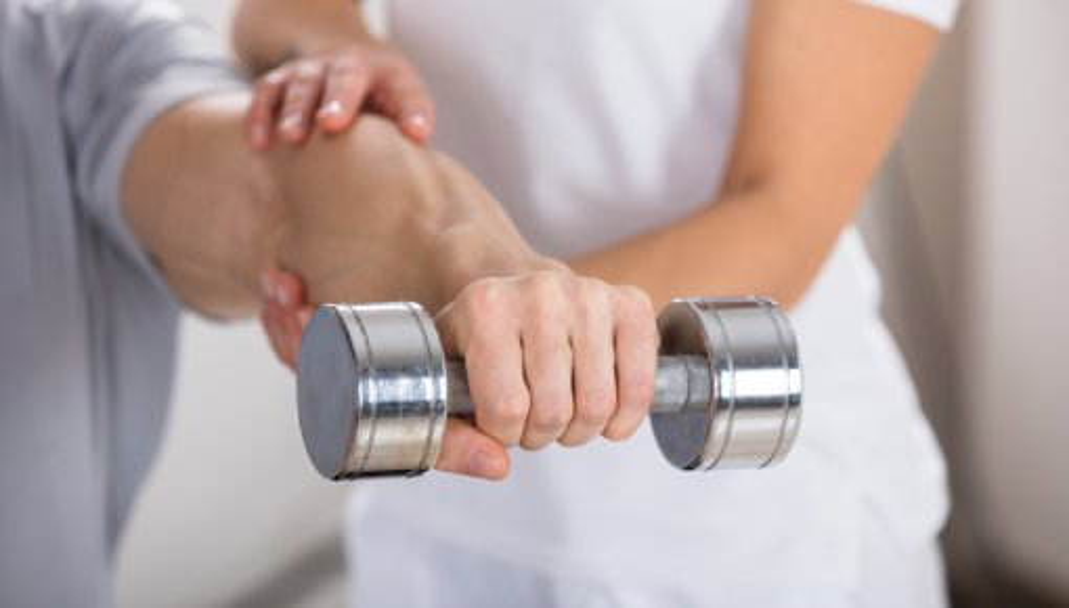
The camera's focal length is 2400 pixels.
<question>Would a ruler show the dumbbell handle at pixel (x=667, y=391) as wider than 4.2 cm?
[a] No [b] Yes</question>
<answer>[a] No</answer>
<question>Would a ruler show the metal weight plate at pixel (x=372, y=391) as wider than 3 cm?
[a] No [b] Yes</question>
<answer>[b] Yes</answer>
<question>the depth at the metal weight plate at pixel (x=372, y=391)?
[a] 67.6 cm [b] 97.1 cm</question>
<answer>[b] 97.1 cm</answer>
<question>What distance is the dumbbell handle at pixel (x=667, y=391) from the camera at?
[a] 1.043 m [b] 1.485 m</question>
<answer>[a] 1.043 m</answer>
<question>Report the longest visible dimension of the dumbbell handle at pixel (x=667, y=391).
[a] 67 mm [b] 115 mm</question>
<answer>[b] 115 mm</answer>
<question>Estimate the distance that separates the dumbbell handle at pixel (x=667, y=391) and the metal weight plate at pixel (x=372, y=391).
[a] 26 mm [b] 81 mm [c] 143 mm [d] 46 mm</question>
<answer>[c] 143 mm</answer>
